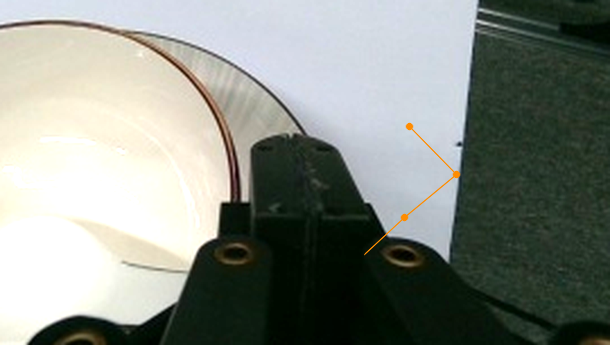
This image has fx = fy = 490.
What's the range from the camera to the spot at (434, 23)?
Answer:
25.0cm
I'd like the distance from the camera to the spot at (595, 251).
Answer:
98.7cm
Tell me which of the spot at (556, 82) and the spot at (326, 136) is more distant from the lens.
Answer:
The spot at (556, 82)
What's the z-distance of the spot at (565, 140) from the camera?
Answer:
108.8cm
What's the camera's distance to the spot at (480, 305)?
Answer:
6.8cm
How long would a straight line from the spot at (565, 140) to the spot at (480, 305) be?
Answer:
114.5cm
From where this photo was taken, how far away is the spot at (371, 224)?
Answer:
8.5cm
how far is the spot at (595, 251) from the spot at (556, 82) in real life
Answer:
38.9cm
